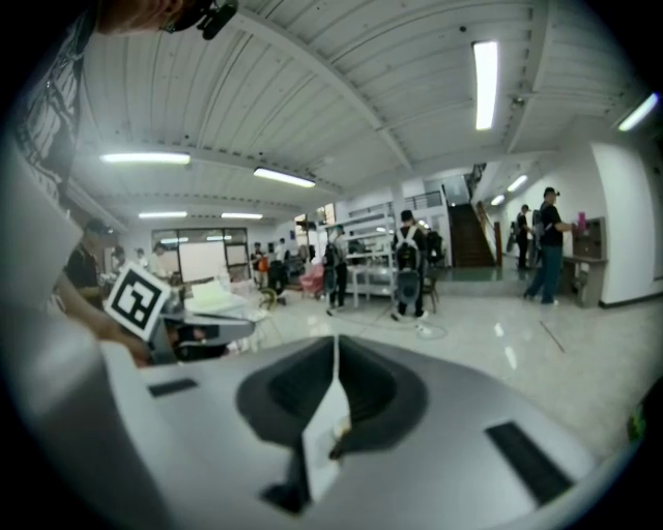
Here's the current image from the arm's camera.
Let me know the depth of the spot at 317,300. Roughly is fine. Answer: Somewhere near 369cm.
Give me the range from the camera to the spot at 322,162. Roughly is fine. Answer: It's about 229cm away.
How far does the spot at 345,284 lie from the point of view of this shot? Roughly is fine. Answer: Maybe 289cm.
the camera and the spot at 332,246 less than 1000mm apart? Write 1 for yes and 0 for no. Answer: 0
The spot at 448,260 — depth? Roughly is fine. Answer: About 421cm.
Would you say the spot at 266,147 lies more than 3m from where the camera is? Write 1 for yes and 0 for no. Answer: 0
